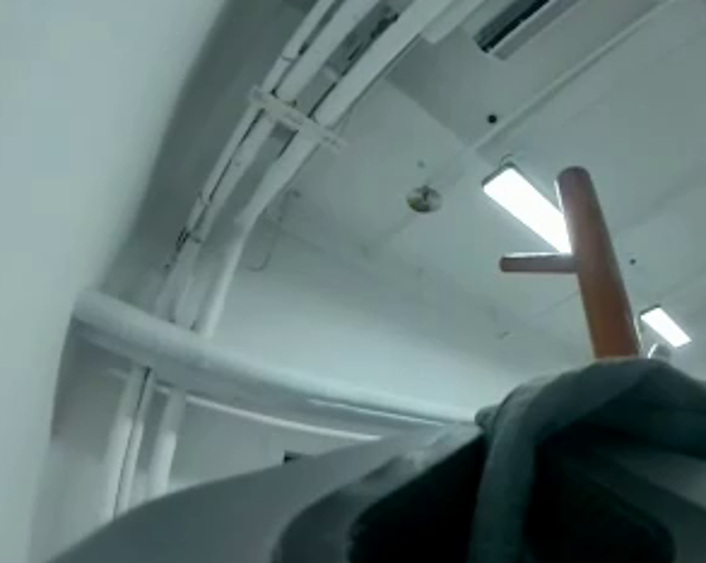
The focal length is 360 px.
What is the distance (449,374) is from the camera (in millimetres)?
2472

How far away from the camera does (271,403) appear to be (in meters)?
1.701

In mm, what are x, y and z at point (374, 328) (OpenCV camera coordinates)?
(129, 297, 2340)

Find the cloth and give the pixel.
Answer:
(502, 525)

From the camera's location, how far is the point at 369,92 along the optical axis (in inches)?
66.36

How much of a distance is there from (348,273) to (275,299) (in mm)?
544

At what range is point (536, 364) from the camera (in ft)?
9.953

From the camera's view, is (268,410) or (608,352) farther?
(268,410)

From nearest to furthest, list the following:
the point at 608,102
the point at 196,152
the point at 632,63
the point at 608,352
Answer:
the point at 608,352 < the point at 632,63 < the point at 608,102 < the point at 196,152

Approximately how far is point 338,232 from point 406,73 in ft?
3.816

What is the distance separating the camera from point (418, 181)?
208.7 cm

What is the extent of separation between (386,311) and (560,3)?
6.503ft

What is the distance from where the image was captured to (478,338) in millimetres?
2770

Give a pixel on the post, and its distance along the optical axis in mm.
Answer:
[596,270], 180 mm

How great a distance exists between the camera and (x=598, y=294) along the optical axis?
0.174 metres

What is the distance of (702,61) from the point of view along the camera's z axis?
110.2cm

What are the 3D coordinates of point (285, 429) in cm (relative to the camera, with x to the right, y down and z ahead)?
(-38.0, 77.1, 195.8)

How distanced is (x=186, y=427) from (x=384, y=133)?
172.6 cm

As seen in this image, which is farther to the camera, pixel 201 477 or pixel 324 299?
pixel 324 299
